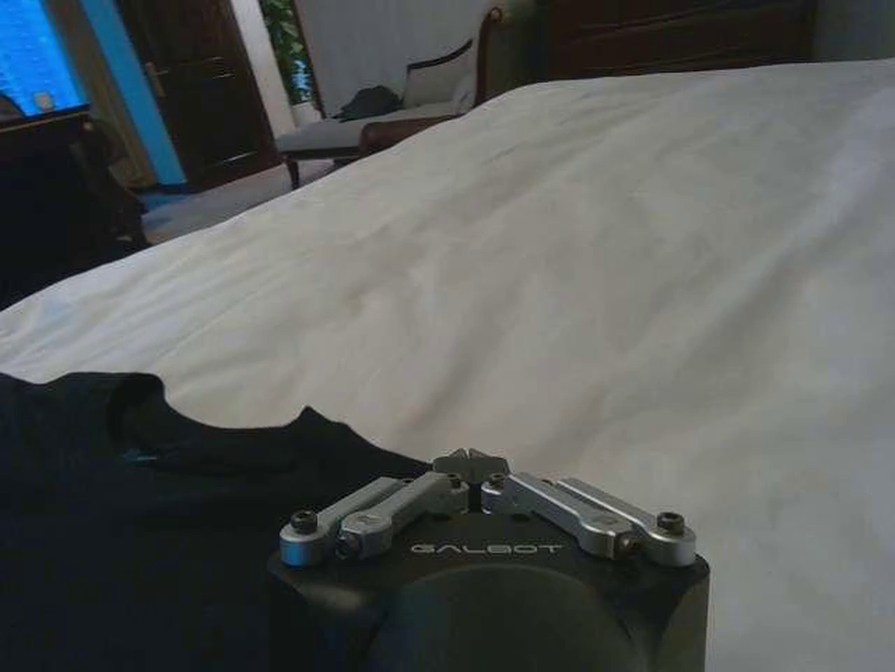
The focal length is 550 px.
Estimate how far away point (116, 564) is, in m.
0.251
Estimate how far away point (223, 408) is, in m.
0.358
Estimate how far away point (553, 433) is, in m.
0.276
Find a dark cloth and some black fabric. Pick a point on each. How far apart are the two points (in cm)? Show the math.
Dark cloth: at (378, 101), depth ≈ 357.6 cm
Black fabric: at (144, 514), depth ≈ 26.8 cm
Gap across the image ≈ 166.8 cm
Depth gap = 357.6 - 26.8 = 330.8 cm
Straight-line distance = √(gap across the image² + depth gap²) = √(166.8² + 330.8²) = 370.5 cm
